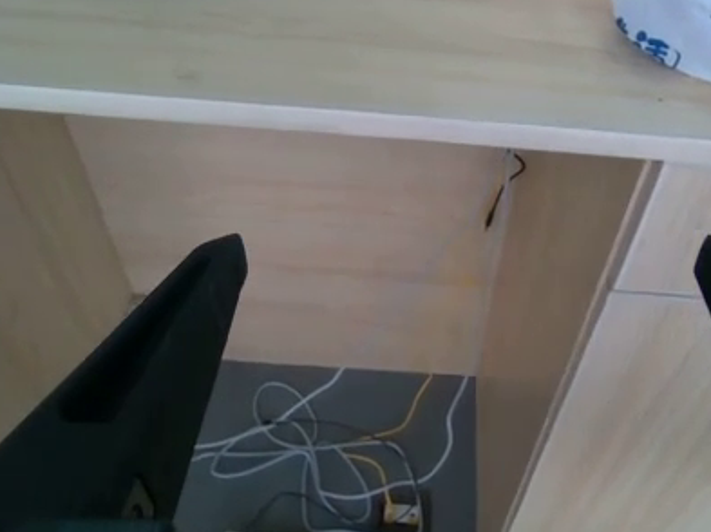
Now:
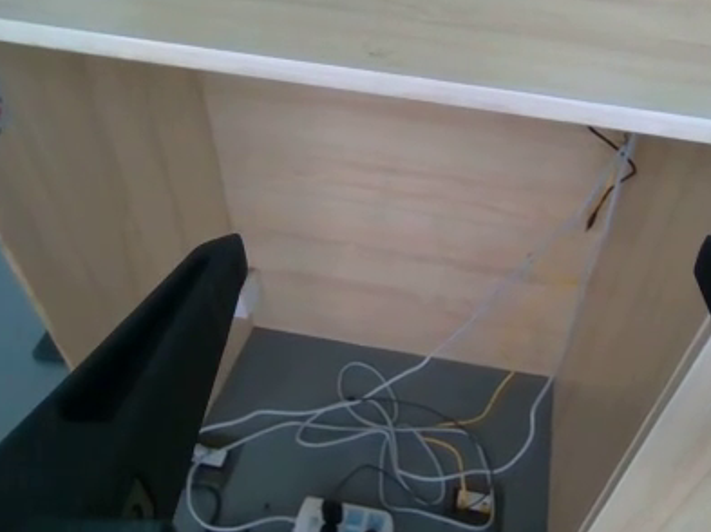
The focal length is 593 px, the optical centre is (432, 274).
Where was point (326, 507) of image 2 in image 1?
out of view
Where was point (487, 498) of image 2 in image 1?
[414, 509]
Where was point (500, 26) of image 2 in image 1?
[335, 35]
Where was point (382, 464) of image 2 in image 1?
[304, 487]
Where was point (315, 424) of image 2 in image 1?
[231, 453]
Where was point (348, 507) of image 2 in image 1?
out of view
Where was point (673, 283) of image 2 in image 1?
[557, 284]
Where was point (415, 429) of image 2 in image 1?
[336, 446]
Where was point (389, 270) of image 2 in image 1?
[293, 286]
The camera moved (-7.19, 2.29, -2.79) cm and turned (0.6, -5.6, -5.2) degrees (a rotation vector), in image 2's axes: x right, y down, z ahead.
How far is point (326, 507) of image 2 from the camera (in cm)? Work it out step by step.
Same point in image 1: out of view, so can't triangulate
Estimated depth ~ 109.8 cm
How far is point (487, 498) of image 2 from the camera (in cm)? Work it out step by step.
Same point in image 1: (414, 509)
Lens distortion: small
With the camera's turn undone = (414, 509) rotated by (-0.6, 5.6, 5.2) degrees = (450, 516)
Shift in x = 450 - 487 = -37 px
Pixels from centre = 450 - 432 = 18 px
Depth = (focal length * move right - pixels from centre * move ahead) / shift = (593 * (-7.19) - 18 * (-2.79)) / (-37) = (-4263.67 - (-50.22)) / (-37) = -4213.45 / (-37) = 113.9 cm
